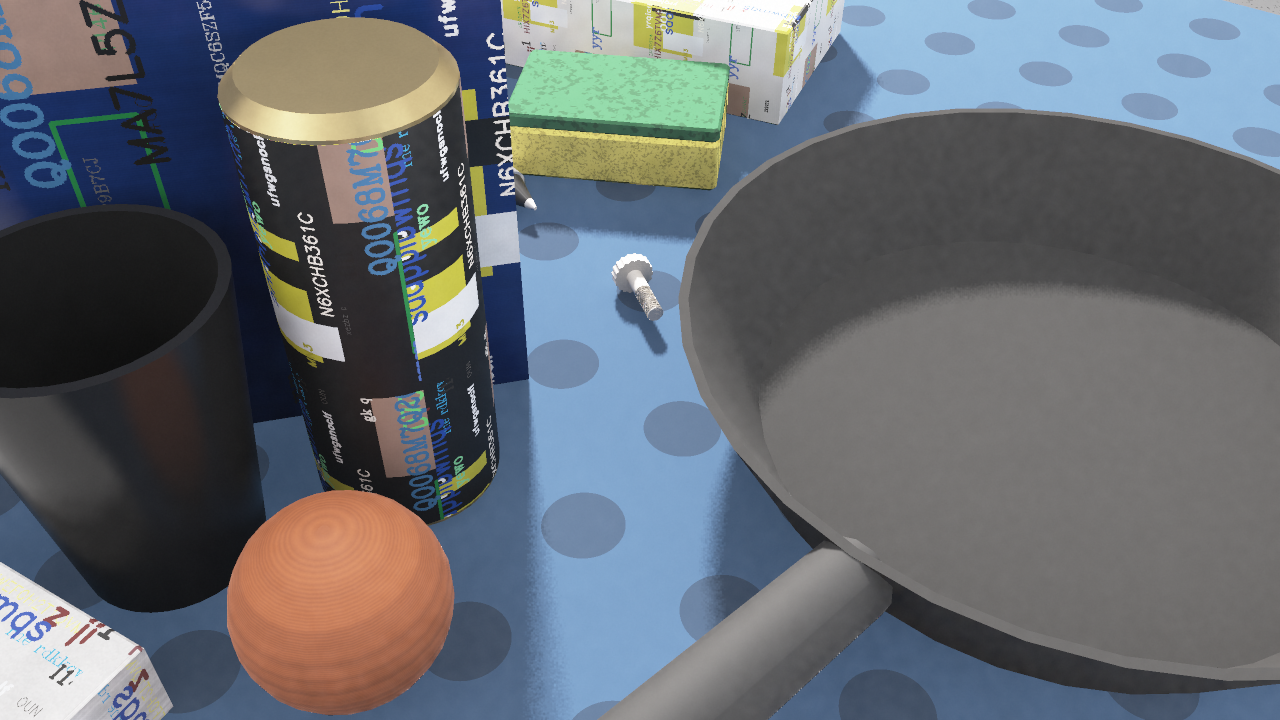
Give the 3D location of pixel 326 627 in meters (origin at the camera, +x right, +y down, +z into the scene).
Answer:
(-0.069, 0.059, 0.245)

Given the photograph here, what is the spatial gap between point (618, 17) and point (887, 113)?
12.6 cm

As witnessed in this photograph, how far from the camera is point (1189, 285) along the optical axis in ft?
1.319

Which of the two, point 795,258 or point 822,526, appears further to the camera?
point 795,258

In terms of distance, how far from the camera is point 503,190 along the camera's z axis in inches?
12.51

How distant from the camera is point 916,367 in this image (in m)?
0.370

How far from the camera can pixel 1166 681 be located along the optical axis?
0.826ft

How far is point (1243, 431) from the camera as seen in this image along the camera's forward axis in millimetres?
350

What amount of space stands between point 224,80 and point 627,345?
0.560 feet

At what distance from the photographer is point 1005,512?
0.324 meters

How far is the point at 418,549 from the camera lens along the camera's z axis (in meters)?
0.262

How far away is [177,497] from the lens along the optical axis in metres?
0.271

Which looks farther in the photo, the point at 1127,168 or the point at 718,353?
the point at 1127,168

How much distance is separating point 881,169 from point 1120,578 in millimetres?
170

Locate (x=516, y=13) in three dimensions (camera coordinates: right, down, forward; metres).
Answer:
(-0.056, -0.157, 0.509)

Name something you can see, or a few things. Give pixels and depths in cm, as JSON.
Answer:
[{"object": "can", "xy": [370, 254], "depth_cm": 25.3}, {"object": "bolt", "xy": [637, 282], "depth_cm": 39.2}]

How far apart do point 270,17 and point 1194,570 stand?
0.282 m
